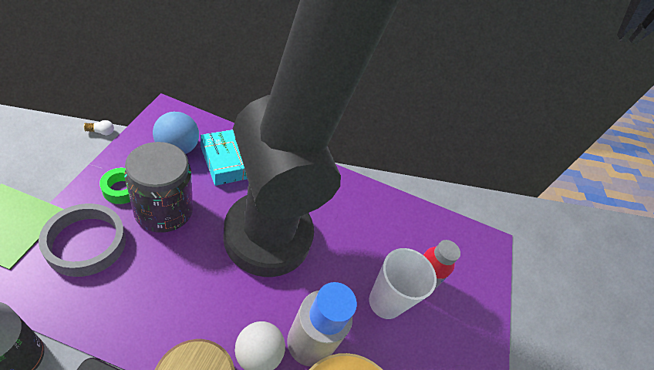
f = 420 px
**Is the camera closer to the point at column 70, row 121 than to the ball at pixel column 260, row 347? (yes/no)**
no

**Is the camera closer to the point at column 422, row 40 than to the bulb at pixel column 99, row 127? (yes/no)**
no

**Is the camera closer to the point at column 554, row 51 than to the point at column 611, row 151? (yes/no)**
yes

